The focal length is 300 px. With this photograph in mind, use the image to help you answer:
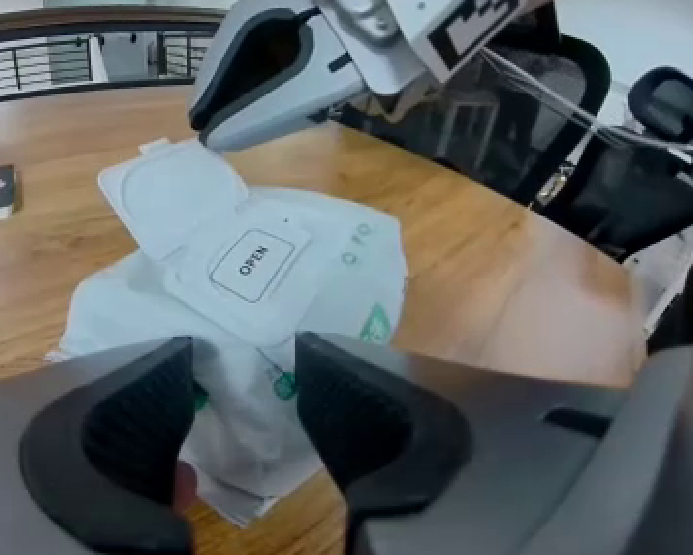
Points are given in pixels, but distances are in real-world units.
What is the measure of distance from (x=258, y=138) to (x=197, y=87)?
0.186 feet

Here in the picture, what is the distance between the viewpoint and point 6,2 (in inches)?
52.95

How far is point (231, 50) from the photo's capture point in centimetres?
12.9

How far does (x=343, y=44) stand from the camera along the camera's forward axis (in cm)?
12.2

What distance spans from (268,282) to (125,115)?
0.490 metres

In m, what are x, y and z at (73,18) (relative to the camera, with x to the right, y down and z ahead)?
(-0.647, -0.633, 0.336)

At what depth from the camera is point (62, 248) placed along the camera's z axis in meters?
0.146

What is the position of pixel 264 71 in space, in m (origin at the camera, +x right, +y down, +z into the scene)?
(-0.047, -0.136, 0.160)

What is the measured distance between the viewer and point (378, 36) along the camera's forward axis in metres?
0.113

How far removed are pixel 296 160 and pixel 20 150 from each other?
0.375 metres

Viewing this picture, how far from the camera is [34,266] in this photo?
127mm

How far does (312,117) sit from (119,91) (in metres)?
0.707

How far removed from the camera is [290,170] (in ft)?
1.081

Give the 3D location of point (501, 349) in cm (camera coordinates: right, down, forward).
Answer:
(10.3, 5.0, 20.7)

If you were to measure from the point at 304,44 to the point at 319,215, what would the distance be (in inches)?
3.88

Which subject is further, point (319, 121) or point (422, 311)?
point (422, 311)

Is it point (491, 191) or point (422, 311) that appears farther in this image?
point (491, 191)

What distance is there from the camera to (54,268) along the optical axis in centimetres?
13.4

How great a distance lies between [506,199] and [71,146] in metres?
0.607

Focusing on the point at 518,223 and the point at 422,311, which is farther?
the point at 518,223

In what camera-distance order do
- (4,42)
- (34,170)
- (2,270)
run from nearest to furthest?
(2,270) < (34,170) < (4,42)

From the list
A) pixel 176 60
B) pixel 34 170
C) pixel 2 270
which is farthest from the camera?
pixel 176 60

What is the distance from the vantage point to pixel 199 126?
0.152 m
